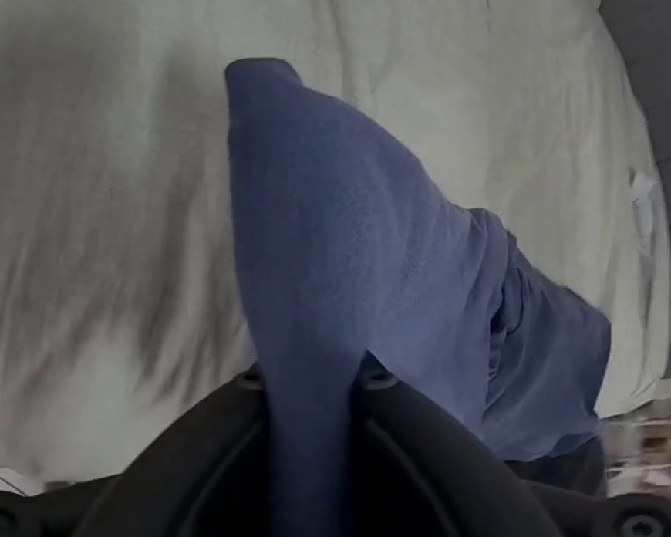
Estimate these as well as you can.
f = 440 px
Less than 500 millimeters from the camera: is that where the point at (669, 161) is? no
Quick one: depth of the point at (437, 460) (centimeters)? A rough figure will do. about 7 centimeters
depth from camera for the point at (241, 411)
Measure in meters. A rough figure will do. about 0.09 meters
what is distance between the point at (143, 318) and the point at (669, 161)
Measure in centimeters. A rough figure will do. about 110 centimeters
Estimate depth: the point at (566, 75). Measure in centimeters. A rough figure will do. about 54 centimeters
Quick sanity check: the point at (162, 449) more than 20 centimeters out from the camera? no
